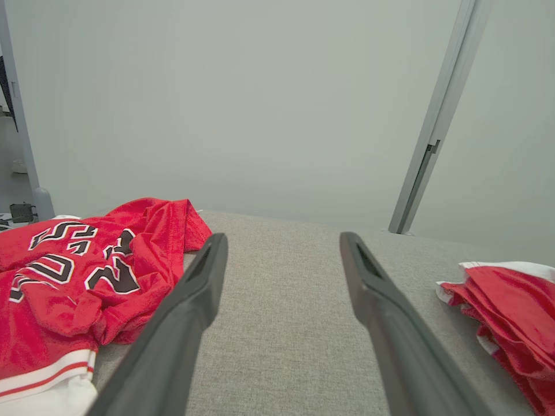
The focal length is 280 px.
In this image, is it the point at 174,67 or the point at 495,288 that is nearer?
the point at 495,288

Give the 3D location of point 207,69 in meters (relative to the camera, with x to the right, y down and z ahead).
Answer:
(-0.153, -0.307, 0.645)

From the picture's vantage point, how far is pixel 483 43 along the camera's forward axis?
0.603 meters

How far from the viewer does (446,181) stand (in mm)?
731

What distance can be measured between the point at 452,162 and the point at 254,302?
675 millimetres

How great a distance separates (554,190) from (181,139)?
38.91 inches

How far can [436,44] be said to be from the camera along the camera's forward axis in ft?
1.994

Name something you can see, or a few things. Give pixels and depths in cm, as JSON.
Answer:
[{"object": "garment", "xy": [528, 312], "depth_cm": 22.5}]

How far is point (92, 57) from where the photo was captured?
2.105 feet

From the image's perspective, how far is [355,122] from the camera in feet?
2.227

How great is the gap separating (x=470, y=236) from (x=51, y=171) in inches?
45.65

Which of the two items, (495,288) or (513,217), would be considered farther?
(513,217)

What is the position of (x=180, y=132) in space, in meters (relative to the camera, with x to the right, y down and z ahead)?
(-0.232, -0.181, 0.702)

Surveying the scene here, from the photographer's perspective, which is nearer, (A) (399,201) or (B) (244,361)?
(B) (244,361)

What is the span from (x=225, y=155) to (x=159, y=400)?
27.35 inches

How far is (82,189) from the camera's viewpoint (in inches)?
30.28

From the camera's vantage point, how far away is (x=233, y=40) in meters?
0.621

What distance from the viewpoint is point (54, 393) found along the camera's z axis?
177 mm
